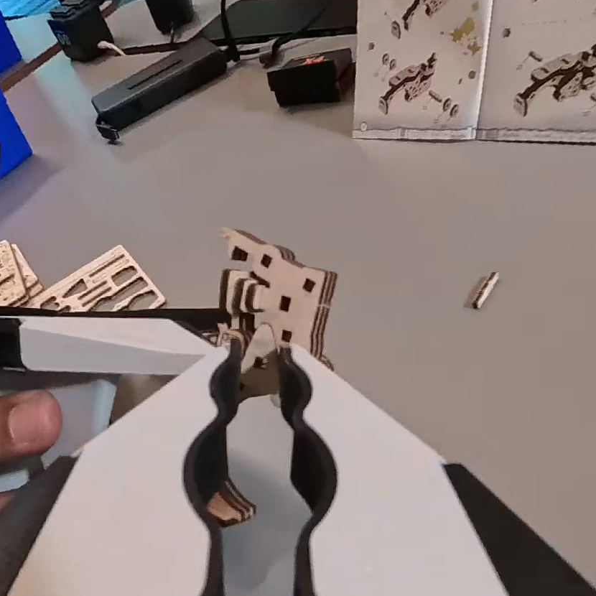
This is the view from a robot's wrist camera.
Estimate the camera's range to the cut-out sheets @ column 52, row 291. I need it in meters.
Approx. 0.389 meters
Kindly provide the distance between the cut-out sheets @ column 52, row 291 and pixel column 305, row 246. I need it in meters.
Approx. 0.178 meters
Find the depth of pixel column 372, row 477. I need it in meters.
Approx. 0.088 meters
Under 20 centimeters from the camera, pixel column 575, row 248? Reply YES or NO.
NO
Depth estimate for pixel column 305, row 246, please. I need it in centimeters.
Approx. 34.6 centimeters
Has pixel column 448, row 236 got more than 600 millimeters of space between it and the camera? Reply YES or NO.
NO
